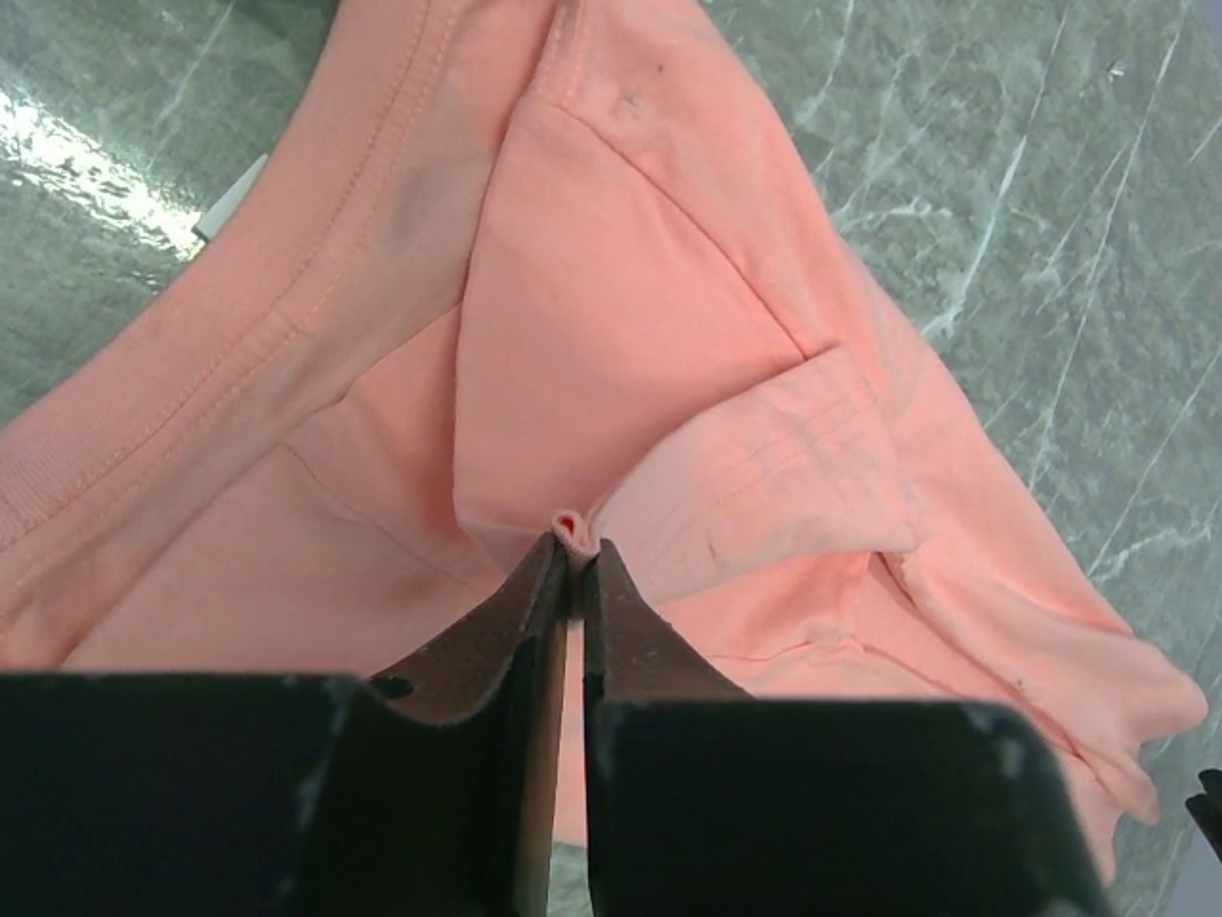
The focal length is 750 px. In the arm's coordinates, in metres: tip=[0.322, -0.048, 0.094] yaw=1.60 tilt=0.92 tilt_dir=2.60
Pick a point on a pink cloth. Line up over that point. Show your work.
Pink cloth: at (531, 276)
Going straight down, the gripper lands at: (433, 491)
Error right in the picture ≈ 0.026 m
Error up in the picture ≈ 0.059 m
Picture right, in the arm's axes = (cos(yaw), sin(yaw)) = (cos(1.60), sin(1.60)) = (-0.029, 1.000)
Picture up, in the arm's axes = (-sin(yaw), cos(yaw)) = (-1.000, -0.029)
Move = error right × picture right + error up × picture up = 0.026 × (-0.029, 1.000) + 0.059 × (-1.000, -0.029) = (-0.060, 0.024) m
Goal = tip + move = (0.322, -0.048) + (-0.060, 0.024) = (0.262, -0.024) m
Distance to move = √((-0.060)² + 0.024²) = 0.065 m
Lined up to begin with (within 0.02 m)? 0.065 ≥ 0.02, so no
